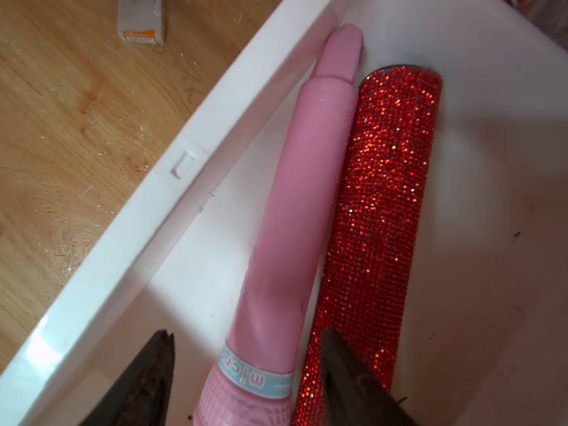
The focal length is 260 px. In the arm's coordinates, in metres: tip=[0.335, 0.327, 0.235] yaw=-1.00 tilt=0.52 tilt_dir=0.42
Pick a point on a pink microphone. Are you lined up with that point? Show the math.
Pink microphone: pixel (246, 397)
Spot straight below the gripper: (244, 317)
Error right in the image ~ 0.002 m
Error up in the image ~ -0.029 m
Image right, in the arm's axes = (cos(yaw), sin(yaw)) = (cos(-1.00), sin(-1.00)) = (0.540, -0.841)
Image up, in the arm's axes = (-sin(yaw), cos(yaw)) = (0.841, 0.540)
Move = error right * image right + error up * image up = 0.002 * (0.540, -0.841) + (-0.029) * (0.841, 0.540) = (-0.023, -0.017) m
Target = tip + move = (0.335, 0.327) + (-0.023, -0.017) = (0.312, 0.310) m
Distance to move = sqrt((-0.023)**2 + (-0.017)**2) = 0.029 m
Lined up (within 0.02 m)? 0.029 >= 0.02, so no
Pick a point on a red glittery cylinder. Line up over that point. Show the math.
Red glittery cylinder: pixel (382, 188)
Spot straight below the gripper: (244, 317)
Error right in the image ~ 0.065 m
Error up in the image ~ 0.055 m
Image right, in the arm's axes = (cos(yaw), sin(yaw)) = (cos(-1.00), sin(-1.00)) = (0.540, -0.841)
Image up, in the arm's axes = (-sin(yaw), cos(yaw)) = (0.841, 0.540)
Move = error right * image right + error up * image up = 0.065 * (0.540, -0.841) + 0.055 * (0.841, 0.540) = (0.081, -0.025) m
Target = tip + move = (0.335, 0.327) + (0.081, -0.025) = (0.416, 0.302) m
Distance to move = sqrt(0.081**2 + (-0.025)**2) = 0.085 m
Lined up already (within 0.02 m)? 0.085 >= 0.02, so no
